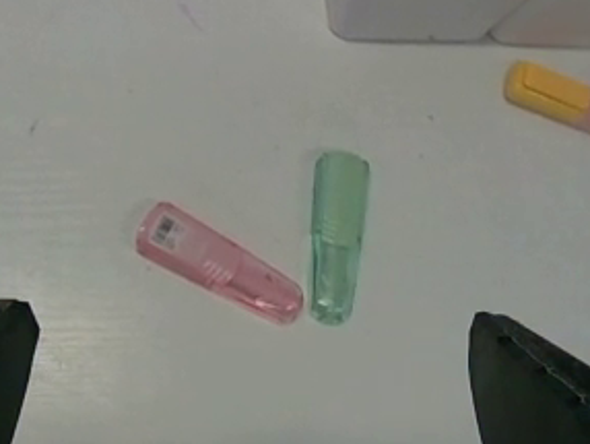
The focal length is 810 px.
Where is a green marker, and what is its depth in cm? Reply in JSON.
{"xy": [341, 172], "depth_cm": 40.4}
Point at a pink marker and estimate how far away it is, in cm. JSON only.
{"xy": [176, 240], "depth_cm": 37.7}
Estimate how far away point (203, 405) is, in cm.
37.6
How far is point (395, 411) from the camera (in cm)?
39.7
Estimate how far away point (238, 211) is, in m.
0.400
